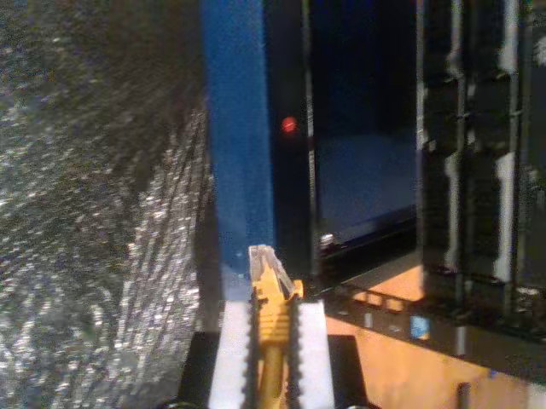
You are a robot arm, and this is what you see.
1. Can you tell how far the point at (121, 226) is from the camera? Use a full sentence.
The distance between the lens and the point at (121, 226) is 27.7 cm.
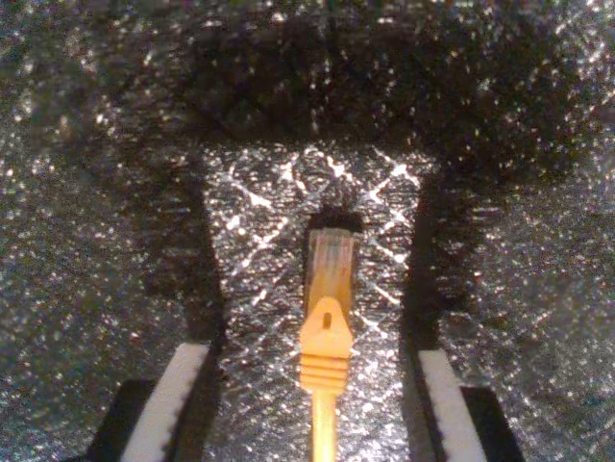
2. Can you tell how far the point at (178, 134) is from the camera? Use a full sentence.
The distance between the lens and the point at (178, 134) is 12.2 cm.
